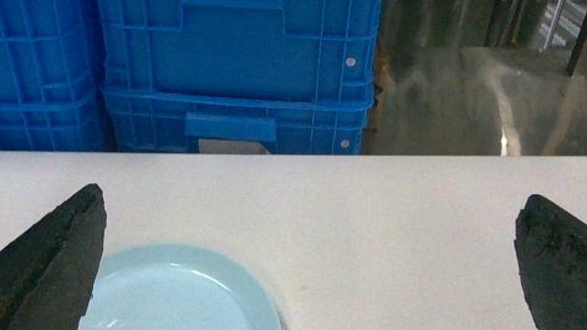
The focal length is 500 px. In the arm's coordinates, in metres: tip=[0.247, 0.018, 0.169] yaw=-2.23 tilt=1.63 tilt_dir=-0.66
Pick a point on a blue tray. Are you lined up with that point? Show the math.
Blue tray: pixel (175, 319)
Where the gripper would land if lowered vertically: below the picture
Offset right in the picture ≈ -0.074 m
Offset up in the picture ≈ 0.170 m
Picture right, in the arm's axes = (cos(yaw), sin(yaw)) = (cos(-2.23), sin(-2.23)) = (-0.612, -0.790)
Picture up, in the arm's axes = (-sin(yaw), cos(yaw)) = (0.790, -0.612)
Move = offset right · picture right + offset up · picture up = -0.074 · (-0.612, -0.790) + 0.170 · (0.790, -0.612) = (0.180, -0.046) m
New position = tip + move = (0.247, 0.018) + (0.180, -0.046) = (0.427, -0.028) m
Length of the move = √(0.180² + (-0.046)²) = 0.186 m
Lined up (within 0.02 m)? 0.186 ≥ 0.02, so no
